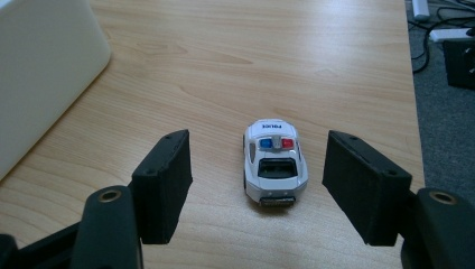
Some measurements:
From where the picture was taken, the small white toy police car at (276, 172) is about 5.9 in away.
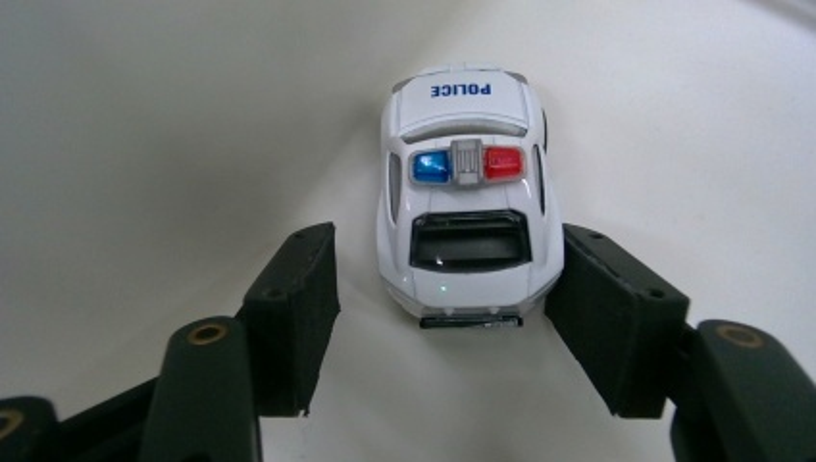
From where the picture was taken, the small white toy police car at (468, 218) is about 3.2 in away.
